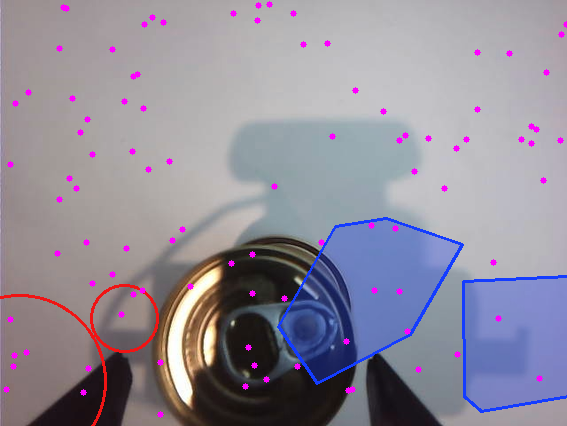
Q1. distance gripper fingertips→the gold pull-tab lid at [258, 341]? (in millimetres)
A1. Distance from the claw tips to the gold pull-tab lid at [258, 341] is estimated at 12 millimeters.

